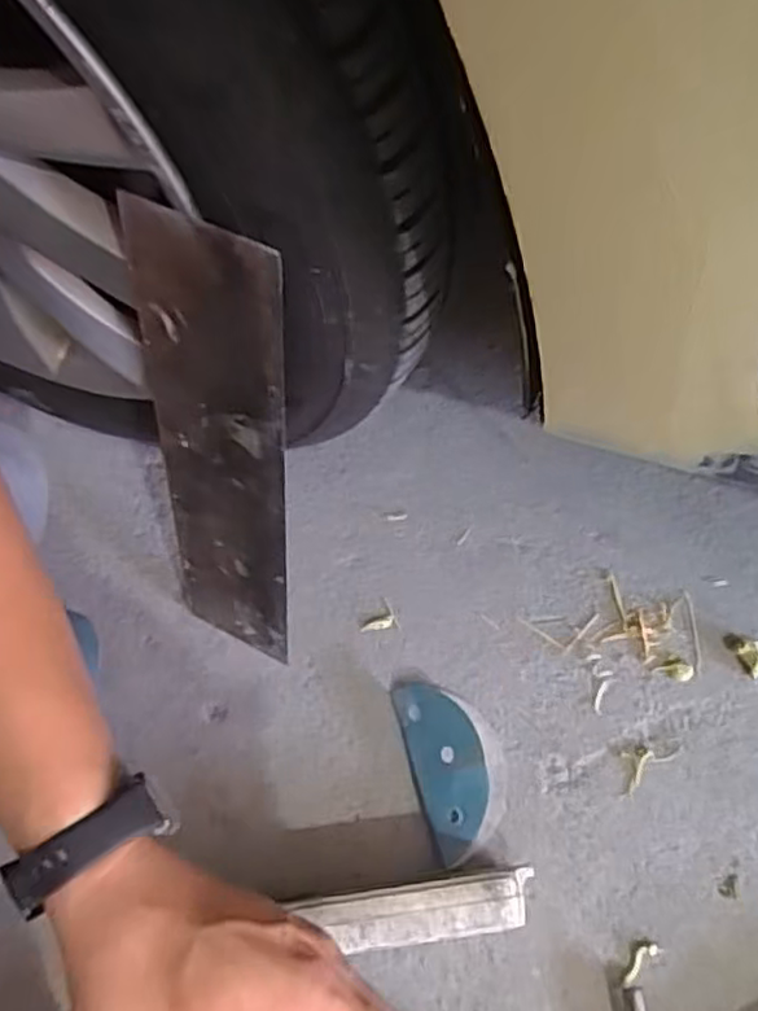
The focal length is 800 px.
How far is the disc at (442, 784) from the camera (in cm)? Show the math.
Endpoints: (408, 675), (459, 867)
Physical size ≈ 13.2 cm
Size in the image = sqrt((459 - 408)^2 + (867 - 675)^2) = 199 px
Distance from the camera = focal length * physical size / size in the image = 800 * 13.2 / 199 = 53.1 cm
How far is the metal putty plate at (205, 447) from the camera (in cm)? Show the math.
Endpoints: (199, 220), (273, 658)
Physical size ≈ 25.8 cm
Size in the image = sqrt((273 - 199)^2 + (658 - 220)^2) = 444 px
Distance from the camera = focal length * physical size / size in the image = 800 * 25.8 / 444 = 46.5 cm
